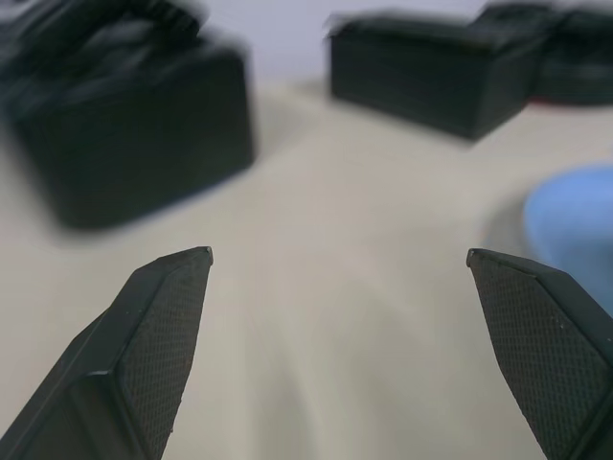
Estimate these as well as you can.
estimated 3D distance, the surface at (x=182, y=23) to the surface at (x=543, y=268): 36.3 centimetres.
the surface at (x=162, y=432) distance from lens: 6.8 centimetres.
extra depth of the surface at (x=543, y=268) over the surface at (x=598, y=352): 2.0 centimetres.
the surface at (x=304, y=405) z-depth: 16.9 centimetres.
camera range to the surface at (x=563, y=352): 6.4 centimetres.
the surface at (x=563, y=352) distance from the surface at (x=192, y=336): 7.3 centimetres.
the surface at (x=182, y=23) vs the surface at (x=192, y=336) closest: The surface at (x=192, y=336).
